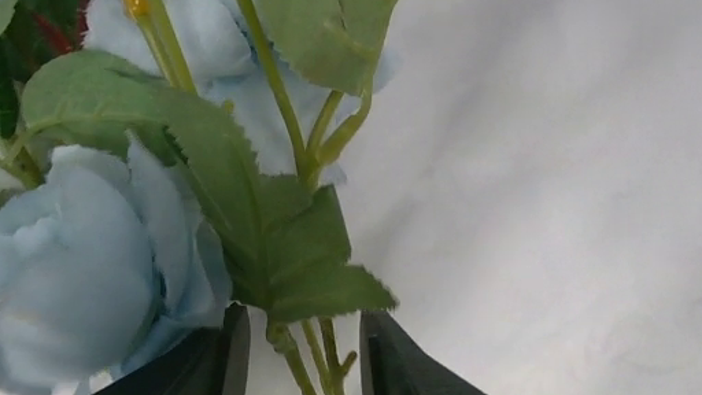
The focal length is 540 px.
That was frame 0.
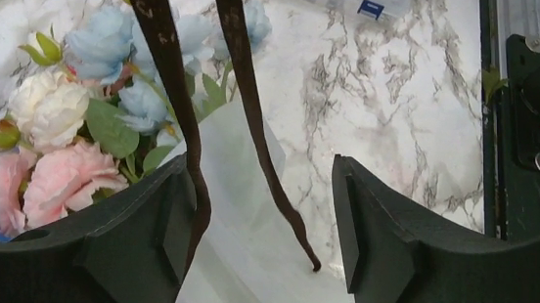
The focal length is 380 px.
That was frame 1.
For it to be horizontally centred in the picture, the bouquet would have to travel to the right.
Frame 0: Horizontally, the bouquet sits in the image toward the left.
